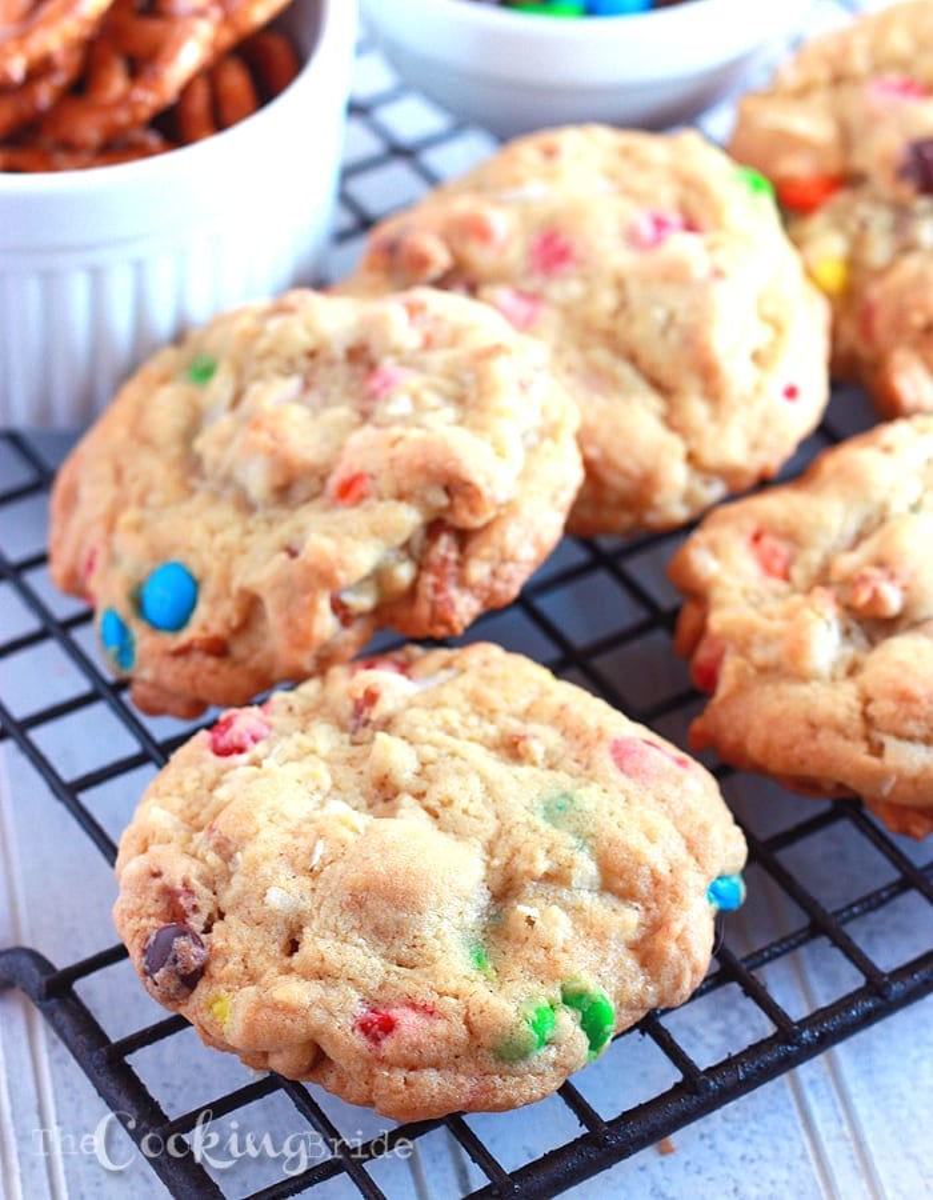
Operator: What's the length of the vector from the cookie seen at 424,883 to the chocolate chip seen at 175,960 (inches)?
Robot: About 1.4 inches
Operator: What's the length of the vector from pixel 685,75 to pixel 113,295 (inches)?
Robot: About 4.7 inches
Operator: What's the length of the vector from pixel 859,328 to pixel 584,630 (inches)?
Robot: About 2.8 inches
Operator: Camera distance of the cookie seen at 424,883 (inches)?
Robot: About 13.5 inches
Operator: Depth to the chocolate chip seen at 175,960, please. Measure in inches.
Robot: About 13.6 inches
